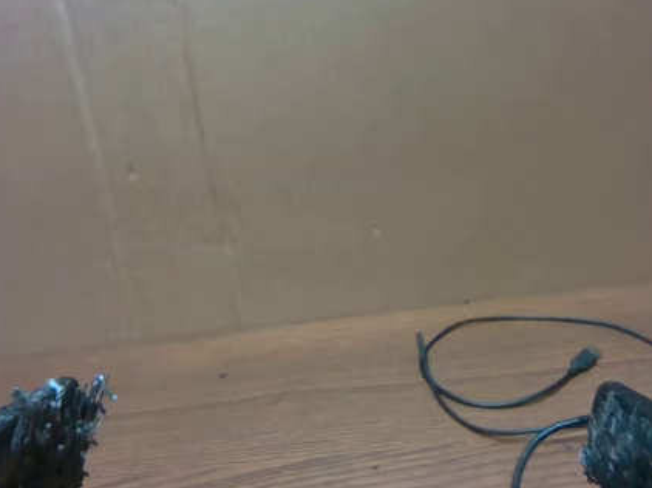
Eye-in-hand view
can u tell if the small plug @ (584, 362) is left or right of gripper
right

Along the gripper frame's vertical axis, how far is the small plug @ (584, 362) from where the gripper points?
24.2 cm down

